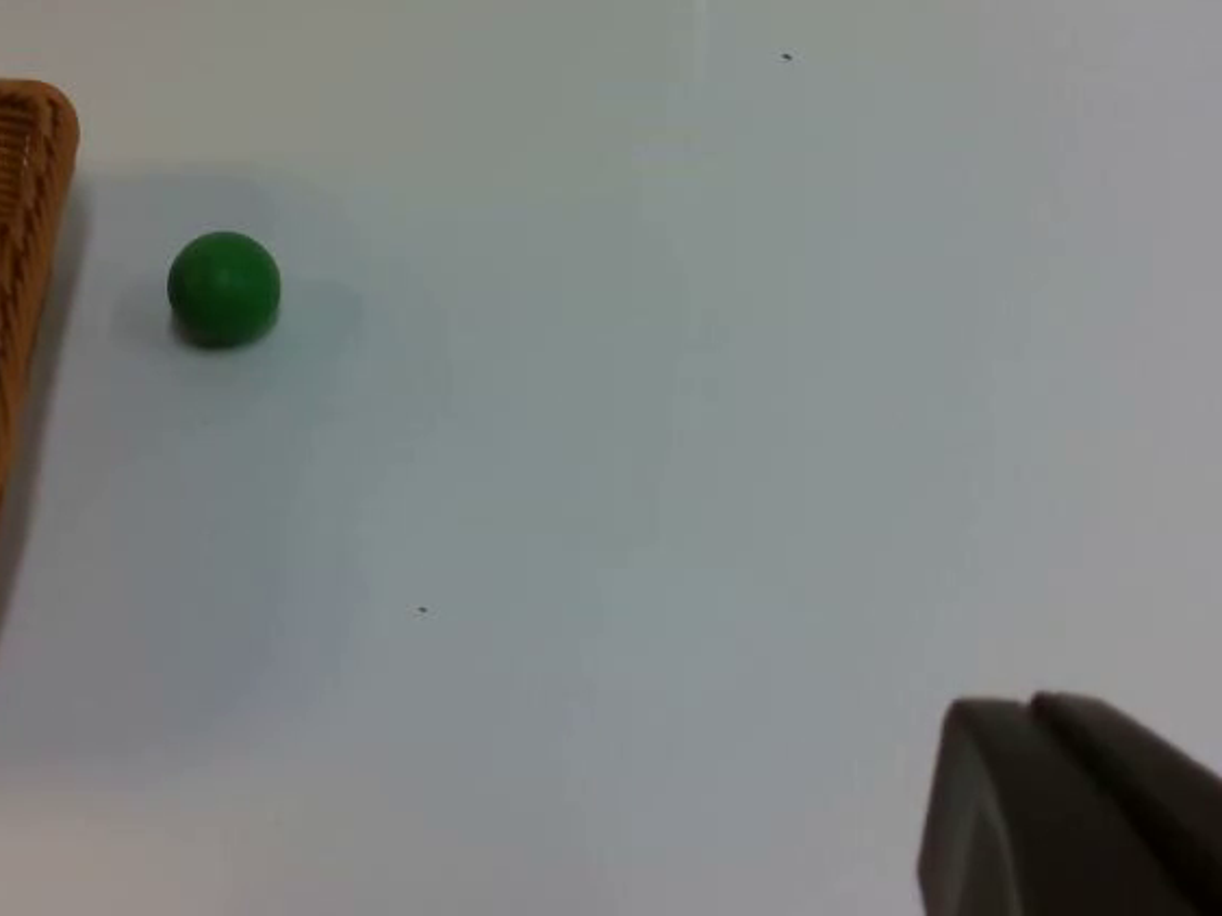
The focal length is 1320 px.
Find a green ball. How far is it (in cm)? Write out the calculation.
Location: (226, 281)
Edge pixels: (223, 233), (223, 346)
Span in the image = 346 - 233 = 113 px
True span ≈ 4.5 cm
Distance from the camera = focal length · true span / span in the image = 1320 · 4.5 / 113 = 52.6 cm
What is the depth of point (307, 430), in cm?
51.3
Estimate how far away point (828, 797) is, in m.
0.411
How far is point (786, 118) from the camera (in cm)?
64.2
